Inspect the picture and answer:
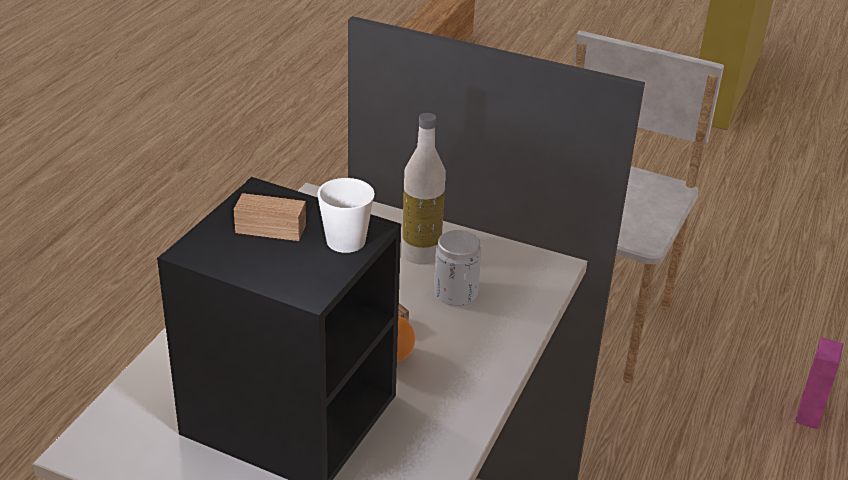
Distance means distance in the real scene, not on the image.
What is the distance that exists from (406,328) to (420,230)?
0.889ft

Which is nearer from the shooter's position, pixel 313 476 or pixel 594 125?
pixel 313 476

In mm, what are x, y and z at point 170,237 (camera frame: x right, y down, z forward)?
(-845, -8, 3819)

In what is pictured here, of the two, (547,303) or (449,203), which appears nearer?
(547,303)

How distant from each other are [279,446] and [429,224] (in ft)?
1.937

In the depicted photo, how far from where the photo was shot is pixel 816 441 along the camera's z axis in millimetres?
3164

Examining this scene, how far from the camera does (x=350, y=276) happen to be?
158.2 cm

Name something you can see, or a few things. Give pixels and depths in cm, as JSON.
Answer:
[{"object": "bottle", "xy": [423, 197], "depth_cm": 209.4}, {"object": "jar", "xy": [457, 267], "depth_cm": 203.0}]

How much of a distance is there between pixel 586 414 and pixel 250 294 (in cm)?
137.7

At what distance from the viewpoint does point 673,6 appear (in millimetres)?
5479

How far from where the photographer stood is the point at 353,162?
260.6 centimetres

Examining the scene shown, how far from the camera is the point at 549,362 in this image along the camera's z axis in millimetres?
2690

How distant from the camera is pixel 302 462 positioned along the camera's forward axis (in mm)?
1696

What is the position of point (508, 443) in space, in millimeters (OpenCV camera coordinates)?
(213, 513, 2891)

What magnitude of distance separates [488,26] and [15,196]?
2.271 meters

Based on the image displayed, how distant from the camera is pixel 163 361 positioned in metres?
1.938

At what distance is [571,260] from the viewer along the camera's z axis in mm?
2213
